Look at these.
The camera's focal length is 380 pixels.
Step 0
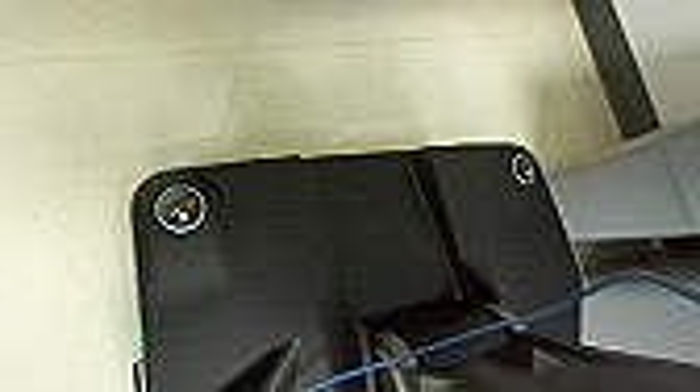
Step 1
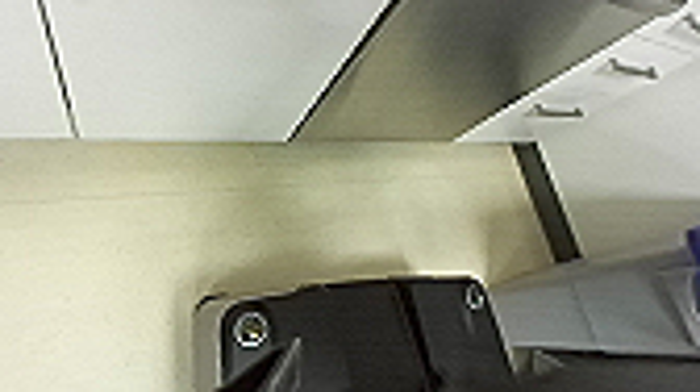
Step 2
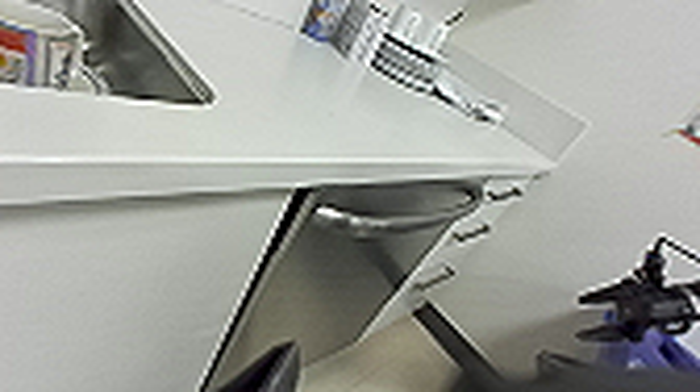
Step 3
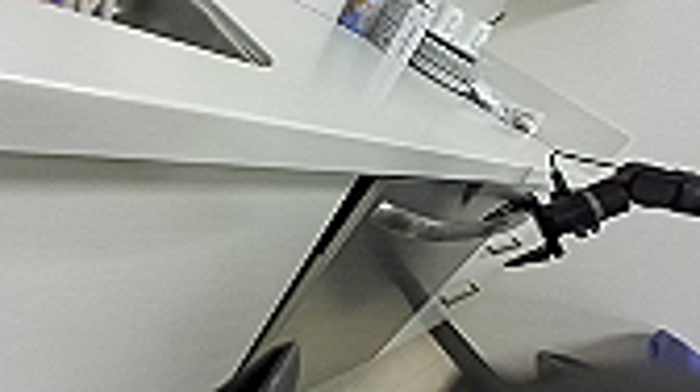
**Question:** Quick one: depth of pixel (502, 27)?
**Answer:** Roughly 137.9 centimetres

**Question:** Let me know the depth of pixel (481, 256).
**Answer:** Roughly 110.5 centimetres

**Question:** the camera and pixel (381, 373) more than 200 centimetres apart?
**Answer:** No

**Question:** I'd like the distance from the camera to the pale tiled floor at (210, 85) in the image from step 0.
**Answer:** Roughly 77.3 centimetres

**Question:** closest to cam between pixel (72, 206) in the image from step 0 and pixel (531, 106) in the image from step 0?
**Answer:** Pixel (72, 206) in the image from step 0

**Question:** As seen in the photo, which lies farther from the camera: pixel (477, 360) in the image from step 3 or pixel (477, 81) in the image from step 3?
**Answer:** Pixel (477, 360) in the image from step 3

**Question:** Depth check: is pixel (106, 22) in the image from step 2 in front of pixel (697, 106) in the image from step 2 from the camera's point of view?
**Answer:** Yes

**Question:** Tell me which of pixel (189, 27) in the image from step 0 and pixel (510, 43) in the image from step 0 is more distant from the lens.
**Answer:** Pixel (510, 43) in the image from step 0

